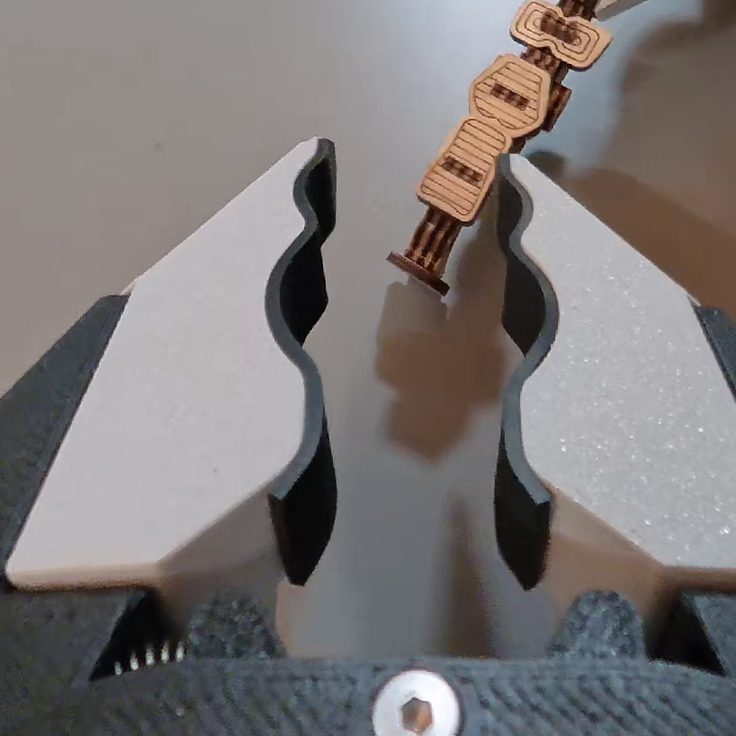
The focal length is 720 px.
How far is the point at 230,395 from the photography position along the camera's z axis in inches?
3.30

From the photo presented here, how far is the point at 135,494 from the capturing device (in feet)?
0.247

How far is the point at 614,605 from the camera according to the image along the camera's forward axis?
64 mm

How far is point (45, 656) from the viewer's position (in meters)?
0.065

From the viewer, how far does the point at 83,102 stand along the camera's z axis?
0.700 ft

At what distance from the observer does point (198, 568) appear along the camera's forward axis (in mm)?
70

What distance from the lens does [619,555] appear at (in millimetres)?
69

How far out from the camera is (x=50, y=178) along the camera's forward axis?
8.08 inches
